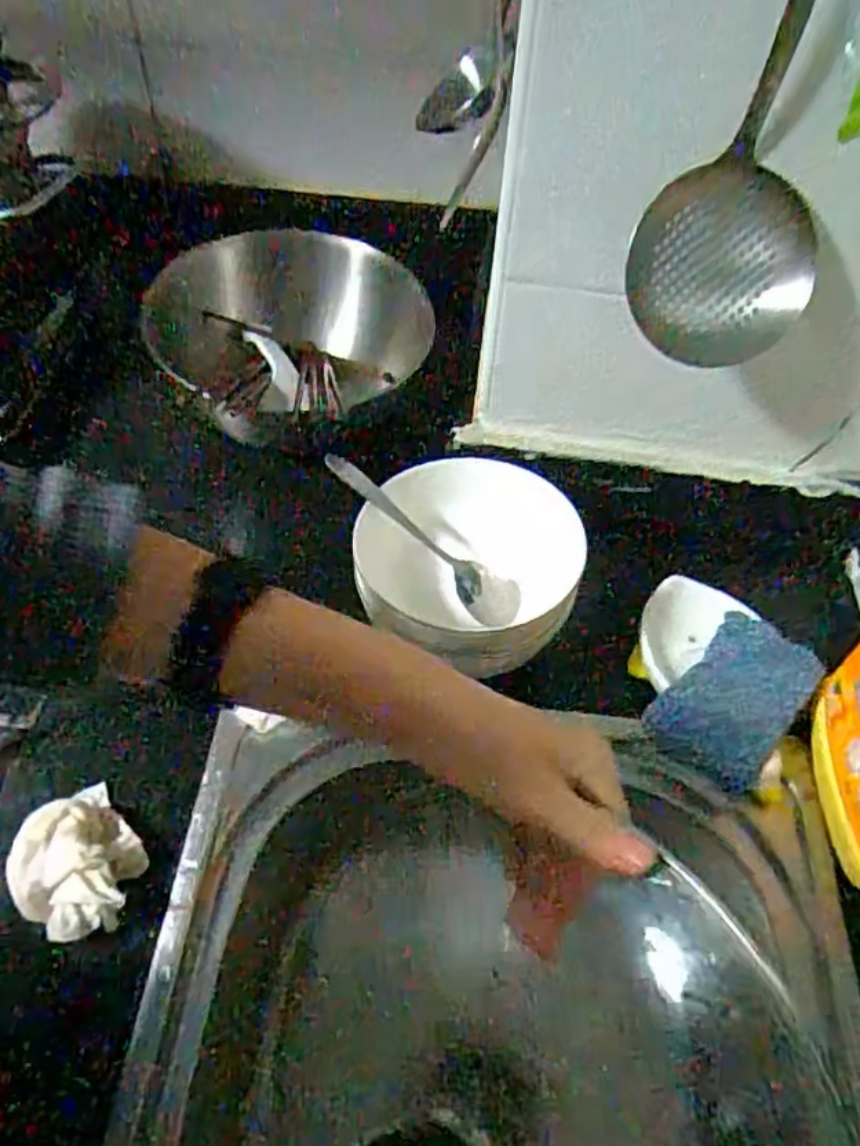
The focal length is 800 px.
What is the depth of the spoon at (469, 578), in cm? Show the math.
Edges: (328, 453), (504, 627)
True size across the line of sight ≈ 17.8 cm
Size in the image = √((504 - 328)² + (627 - 453)²) = 247 px
Depth = focal length × true size / size in the image = 800 × 17.8 / 247 = 57.7 cm
